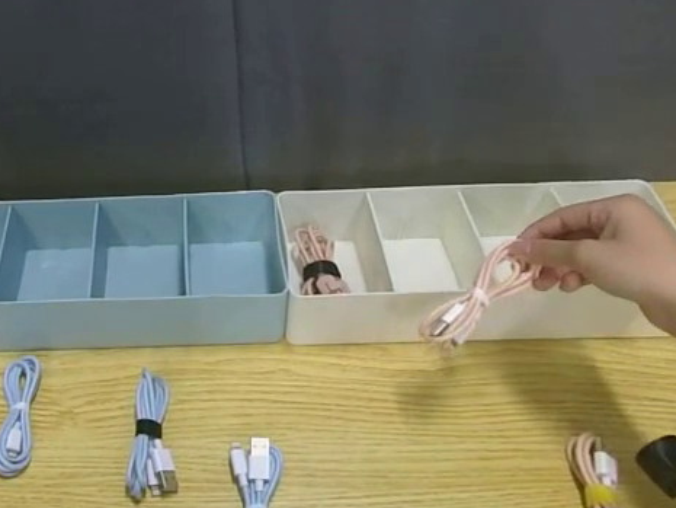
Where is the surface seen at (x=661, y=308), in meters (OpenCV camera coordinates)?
(0.164, 0.030, 0.434)

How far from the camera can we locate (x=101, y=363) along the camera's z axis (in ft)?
1.74

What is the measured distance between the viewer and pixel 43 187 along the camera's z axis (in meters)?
0.62

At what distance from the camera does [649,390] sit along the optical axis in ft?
1.88

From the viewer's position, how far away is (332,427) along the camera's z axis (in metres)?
0.52

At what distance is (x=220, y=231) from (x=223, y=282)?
0.06 meters

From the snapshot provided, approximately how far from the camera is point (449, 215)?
0.63 metres

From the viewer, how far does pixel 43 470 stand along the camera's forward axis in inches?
18.48

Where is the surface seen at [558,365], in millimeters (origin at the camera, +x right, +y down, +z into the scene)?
(151, 86, 578)

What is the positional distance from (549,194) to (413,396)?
208mm

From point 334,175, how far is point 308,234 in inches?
3.92

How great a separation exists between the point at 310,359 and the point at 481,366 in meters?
0.12

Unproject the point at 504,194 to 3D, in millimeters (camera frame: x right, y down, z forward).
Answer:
(126, -53, 616)

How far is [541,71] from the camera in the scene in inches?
24.08

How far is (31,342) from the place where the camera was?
52.2cm

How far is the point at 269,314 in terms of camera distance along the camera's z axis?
1.782 ft
